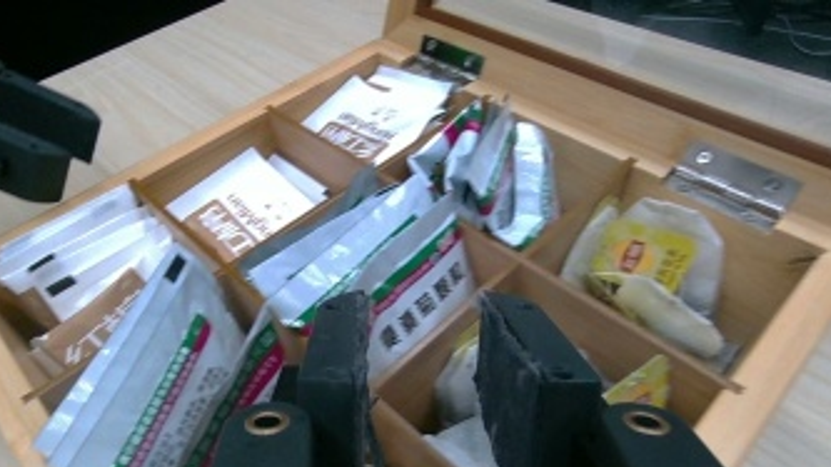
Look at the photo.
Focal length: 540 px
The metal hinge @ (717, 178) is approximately 2 cm in width.
